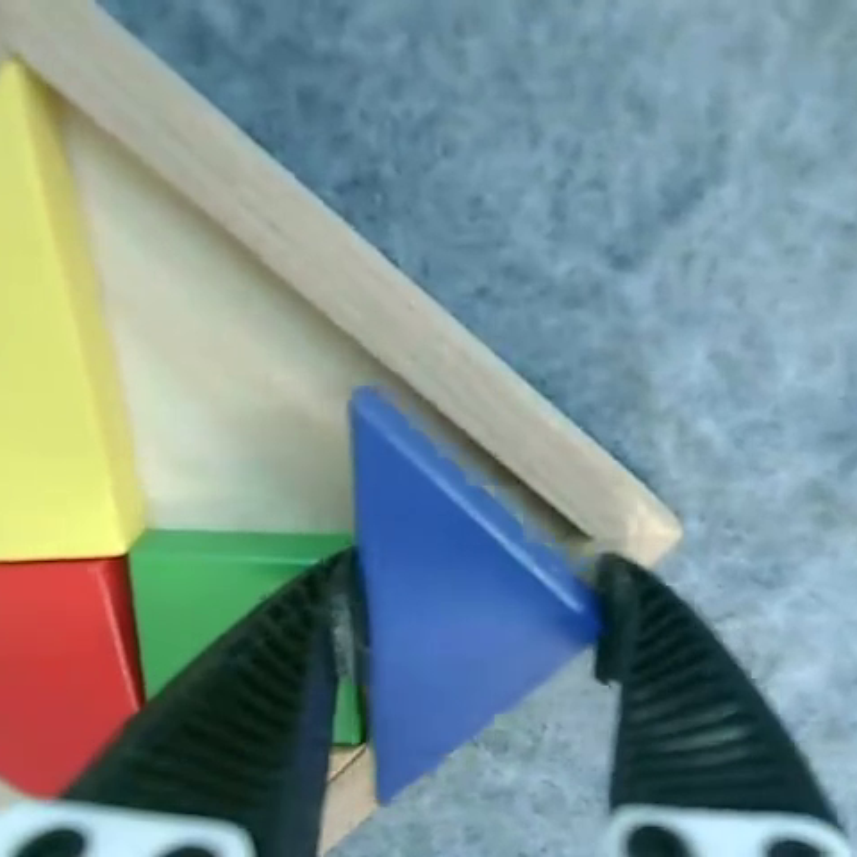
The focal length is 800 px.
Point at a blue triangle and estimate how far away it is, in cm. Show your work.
Pixel: (479, 611)
Opposite edges: (366, 595), (580, 581)
Size in pixels = √((580 − 366)² + (595 − 581)²) = 214 px
Physical size ≈ 3.0 cm
Distance = focal length × physical size ÷ size in pixels = 800 × 3.0 ÷ 214 = 11.2 cm
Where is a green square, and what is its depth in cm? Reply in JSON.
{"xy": [197, 581], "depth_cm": 12.3}
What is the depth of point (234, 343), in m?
0.118
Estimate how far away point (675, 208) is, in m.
0.111
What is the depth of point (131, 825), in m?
0.072
